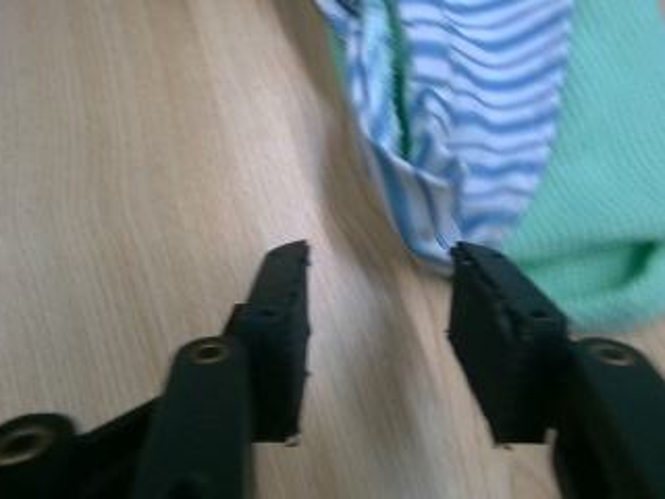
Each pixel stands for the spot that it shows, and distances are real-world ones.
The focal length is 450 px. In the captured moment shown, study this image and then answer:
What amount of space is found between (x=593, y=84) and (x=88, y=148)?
0.559ft

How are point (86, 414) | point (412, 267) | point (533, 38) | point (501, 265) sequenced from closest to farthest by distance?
1. point (501, 265)
2. point (86, 414)
3. point (412, 267)
4. point (533, 38)

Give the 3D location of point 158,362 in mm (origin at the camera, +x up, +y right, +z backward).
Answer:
(-29, -44, -116)

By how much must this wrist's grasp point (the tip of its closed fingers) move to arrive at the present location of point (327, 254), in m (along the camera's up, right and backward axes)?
(0.005, -0.013, -0.020)

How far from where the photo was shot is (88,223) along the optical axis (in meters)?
0.124

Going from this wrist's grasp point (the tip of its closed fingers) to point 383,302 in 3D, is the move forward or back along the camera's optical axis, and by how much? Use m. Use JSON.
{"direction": "forward", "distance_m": 0.018}

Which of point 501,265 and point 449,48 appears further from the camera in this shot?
point 449,48

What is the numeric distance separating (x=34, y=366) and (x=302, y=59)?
119 mm

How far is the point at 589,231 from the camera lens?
140mm

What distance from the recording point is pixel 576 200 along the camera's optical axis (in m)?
0.144

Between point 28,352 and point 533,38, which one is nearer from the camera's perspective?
point 28,352

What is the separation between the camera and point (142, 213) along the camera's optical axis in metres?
0.128

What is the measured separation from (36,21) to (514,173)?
155 mm

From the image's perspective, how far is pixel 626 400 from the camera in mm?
57

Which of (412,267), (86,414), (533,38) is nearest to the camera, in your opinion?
(86,414)

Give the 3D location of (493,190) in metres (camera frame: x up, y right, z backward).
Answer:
(0.016, 0.044, -0.121)

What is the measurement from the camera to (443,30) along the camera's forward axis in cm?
13.9

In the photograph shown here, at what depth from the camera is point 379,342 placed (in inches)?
4.97

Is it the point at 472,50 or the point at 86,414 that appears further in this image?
the point at 472,50

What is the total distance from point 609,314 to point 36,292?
16.2 cm

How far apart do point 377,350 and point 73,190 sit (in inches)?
3.76

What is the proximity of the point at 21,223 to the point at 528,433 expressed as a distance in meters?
0.131

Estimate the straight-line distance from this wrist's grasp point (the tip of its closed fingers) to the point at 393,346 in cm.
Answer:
2.6

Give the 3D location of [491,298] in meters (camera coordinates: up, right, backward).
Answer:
(-0.009, 0.028, -0.078)

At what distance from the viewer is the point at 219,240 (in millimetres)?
128

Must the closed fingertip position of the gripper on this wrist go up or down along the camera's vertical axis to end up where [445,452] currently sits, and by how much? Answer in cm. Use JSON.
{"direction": "down", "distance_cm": 4.8}

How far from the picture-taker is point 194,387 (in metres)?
0.060
